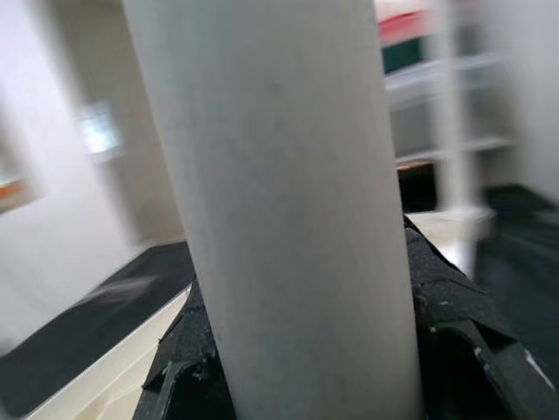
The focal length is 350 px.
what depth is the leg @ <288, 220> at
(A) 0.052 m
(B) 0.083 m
(A) 0.052 m
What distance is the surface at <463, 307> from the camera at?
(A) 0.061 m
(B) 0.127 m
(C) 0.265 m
(A) 0.061 m
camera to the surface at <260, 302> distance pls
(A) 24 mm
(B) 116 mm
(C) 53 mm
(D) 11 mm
(C) 53 mm
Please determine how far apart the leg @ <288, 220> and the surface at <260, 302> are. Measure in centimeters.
1.3 cm
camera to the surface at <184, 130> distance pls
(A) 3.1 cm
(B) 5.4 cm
(B) 5.4 cm
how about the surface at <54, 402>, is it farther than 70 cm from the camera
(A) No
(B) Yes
(A) No
